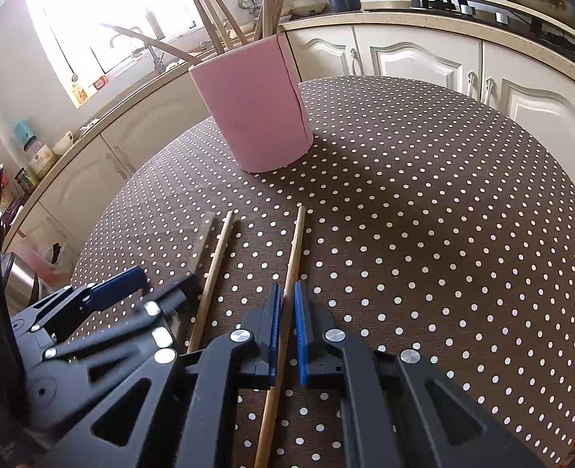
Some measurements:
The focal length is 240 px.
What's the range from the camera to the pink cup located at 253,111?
172 millimetres.

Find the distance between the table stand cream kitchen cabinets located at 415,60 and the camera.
447 millimetres.

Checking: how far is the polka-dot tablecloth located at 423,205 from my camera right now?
141 millimetres.

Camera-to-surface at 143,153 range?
807 millimetres.

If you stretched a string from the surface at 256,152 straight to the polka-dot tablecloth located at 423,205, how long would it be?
141 millimetres.

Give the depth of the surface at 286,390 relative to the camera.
102 millimetres.

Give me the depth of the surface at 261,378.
67 millimetres.

